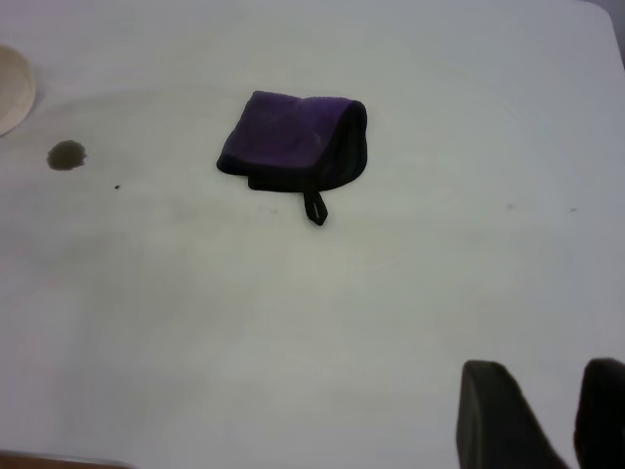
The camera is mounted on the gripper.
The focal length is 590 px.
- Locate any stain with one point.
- 66,154
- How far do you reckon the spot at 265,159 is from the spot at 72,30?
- About 28.8 cm
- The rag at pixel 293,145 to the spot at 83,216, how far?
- About 20.7 cm
